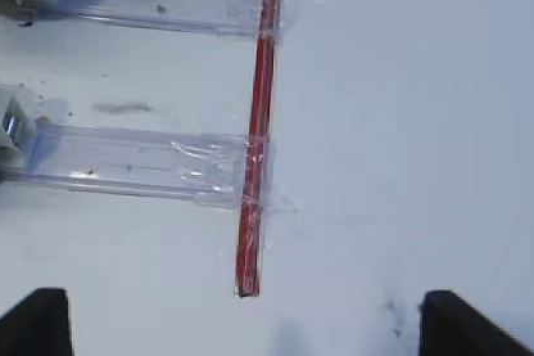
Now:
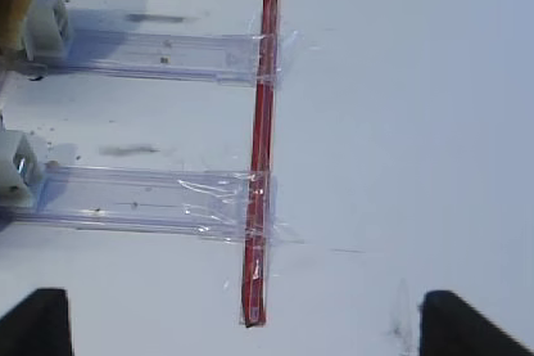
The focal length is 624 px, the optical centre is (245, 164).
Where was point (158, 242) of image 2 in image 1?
[153, 207]
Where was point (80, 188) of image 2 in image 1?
[72, 147]
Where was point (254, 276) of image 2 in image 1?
[249, 246]
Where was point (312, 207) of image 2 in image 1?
[311, 175]
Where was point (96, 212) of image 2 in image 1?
[89, 174]
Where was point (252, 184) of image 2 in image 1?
[249, 150]
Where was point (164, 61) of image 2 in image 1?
[161, 9]
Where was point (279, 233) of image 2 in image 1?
[276, 201]
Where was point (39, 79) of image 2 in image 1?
[28, 24]
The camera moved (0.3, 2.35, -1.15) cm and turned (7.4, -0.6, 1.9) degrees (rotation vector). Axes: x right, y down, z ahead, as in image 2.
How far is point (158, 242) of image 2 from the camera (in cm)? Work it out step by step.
Same point in image 1: (153, 207)
Lens distortion: small
With the camera's turn undone = (153, 207) rotated by (-7.4, 0.6, -1.9) degrees = (161, 292)
Disparity in y = 292 - 242 = 50 px
Pixels from centre = 292 - 164 = 128 px
Depth = (focal length * move down - pixels from centre * move ahead) / disparity = (624 * 2.35 - 128 * (-1.15)) / 50 = (1466.4 - (-147.2)) / 50 = 1613.6 / 50 = 32.3 cm
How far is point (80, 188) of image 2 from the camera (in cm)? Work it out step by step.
Same point in image 1: (72, 147)
Lens distortion: small
With the camera's turn undone = (72, 147) rotated by (-7.4, 0.6, -1.9) degrees = (79, 233)
Disparity in y = 233 - 188 = 45 px
Pixels from centre = 233 - 164 = 69 px
Depth = (focal length * move down - pixels from centre * move ahead) / disparity = (624 * 2.35 - 69 * (-1.15)) / 45 = (1466.4 - (-79.35)) / 45 = 1545.75 / 45 = 34.4 cm
